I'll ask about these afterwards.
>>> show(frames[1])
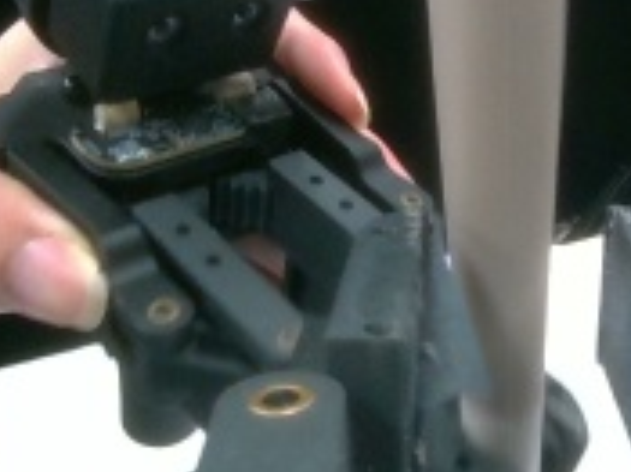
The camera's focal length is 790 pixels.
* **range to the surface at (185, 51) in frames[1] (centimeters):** 16.9
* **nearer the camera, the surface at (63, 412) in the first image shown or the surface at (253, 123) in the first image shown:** surface at (253, 123) in the first image shown
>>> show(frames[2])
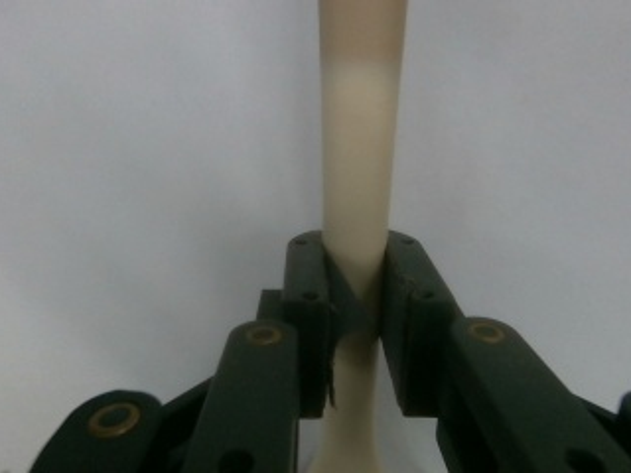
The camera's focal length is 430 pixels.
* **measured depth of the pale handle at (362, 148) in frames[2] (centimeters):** 8.1
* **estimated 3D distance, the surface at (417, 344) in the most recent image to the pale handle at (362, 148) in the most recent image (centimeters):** 3.7
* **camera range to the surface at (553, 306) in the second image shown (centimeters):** 13.0
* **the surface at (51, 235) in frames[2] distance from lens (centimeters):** 13.0
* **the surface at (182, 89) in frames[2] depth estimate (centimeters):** 12.5
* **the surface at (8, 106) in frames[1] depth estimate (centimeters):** 17.1
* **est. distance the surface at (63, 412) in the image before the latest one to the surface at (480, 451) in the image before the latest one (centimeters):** 46.5
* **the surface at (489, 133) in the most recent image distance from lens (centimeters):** 12.5
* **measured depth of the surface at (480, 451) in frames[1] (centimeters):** 11.8
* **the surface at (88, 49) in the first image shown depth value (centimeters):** 16.1
